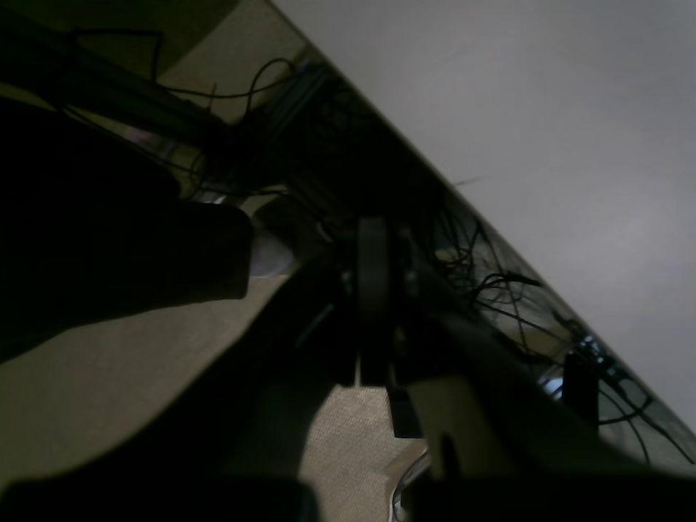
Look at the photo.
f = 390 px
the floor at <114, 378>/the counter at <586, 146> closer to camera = counter
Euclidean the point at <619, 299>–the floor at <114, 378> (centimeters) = 128.8
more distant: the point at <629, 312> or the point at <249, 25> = point at <249, 25>
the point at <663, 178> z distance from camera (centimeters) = 13.6
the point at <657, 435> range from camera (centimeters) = 80.8
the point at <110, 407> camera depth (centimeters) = 114.4
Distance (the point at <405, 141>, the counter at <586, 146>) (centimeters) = 6.6
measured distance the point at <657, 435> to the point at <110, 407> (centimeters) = 138.5
